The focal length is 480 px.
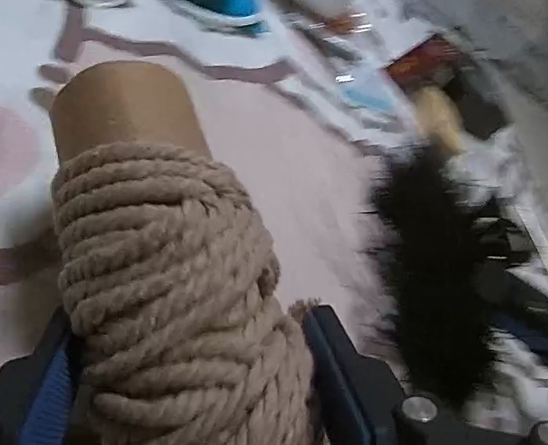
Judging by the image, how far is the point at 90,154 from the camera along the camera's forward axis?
101 millimetres

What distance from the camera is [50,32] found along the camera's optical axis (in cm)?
18.4

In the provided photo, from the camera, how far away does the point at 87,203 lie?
0.096 metres

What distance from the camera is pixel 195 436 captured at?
0.272 feet

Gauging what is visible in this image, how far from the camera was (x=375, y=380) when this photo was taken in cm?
9.3

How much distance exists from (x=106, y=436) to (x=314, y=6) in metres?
0.329

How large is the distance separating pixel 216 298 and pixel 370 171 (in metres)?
0.225

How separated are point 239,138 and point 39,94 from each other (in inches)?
3.88

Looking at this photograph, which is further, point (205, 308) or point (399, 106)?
point (399, 106)

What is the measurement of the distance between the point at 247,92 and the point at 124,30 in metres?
0.076

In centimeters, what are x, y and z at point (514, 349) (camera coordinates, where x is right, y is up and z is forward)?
(18.6, -9.6, 32.1)

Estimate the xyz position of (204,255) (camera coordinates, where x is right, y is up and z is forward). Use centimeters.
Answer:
(-1.4, -0.7, 9.5)

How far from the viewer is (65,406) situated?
88 millimetres

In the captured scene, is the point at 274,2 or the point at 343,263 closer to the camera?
the point at 343,263

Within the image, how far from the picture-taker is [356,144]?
307mm

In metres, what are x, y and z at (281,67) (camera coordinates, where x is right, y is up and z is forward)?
(0.007, 0.100, 0.298)

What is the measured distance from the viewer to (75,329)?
9.4cm

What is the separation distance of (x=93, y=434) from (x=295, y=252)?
12.1 centimetres

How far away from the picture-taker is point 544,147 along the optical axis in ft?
2.675

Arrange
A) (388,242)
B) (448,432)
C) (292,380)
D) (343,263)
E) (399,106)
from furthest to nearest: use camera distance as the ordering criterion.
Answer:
(399,106), (388,242), (343,263), (292,380), (448,432)

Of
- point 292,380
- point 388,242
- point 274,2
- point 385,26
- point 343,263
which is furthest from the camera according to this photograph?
point 385,26

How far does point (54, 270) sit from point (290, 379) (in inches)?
3.28

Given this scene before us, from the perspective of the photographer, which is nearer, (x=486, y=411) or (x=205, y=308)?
(x=205, y=308)
